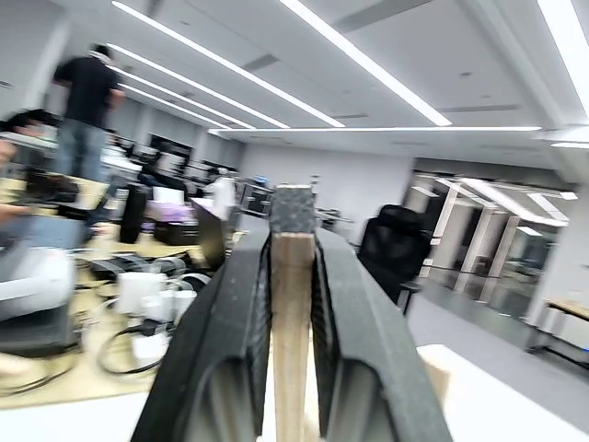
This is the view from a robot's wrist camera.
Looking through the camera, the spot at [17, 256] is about 48.2 cm away.
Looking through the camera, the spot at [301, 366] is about 9.7 cm away.
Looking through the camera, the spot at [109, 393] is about 40.7 cm away.
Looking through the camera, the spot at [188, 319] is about 6.3 cm away.
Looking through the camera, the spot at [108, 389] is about 41.2 cm away.
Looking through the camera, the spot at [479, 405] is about 64.6 cm away.
